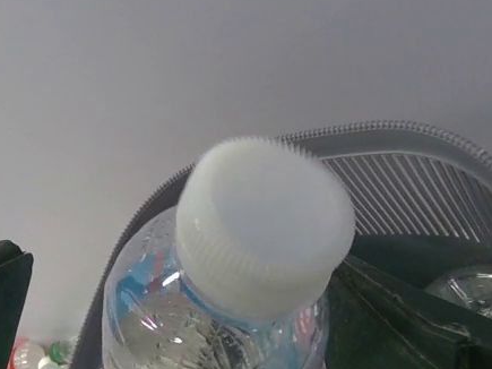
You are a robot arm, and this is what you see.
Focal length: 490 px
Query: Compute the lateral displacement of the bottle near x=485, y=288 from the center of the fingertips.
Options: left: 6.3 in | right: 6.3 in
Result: right: 6.3 in
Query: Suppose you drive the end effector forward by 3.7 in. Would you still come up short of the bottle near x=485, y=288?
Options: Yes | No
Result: No
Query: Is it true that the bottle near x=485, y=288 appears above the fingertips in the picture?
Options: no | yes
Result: no
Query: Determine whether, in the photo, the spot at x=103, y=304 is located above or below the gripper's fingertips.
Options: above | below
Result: below
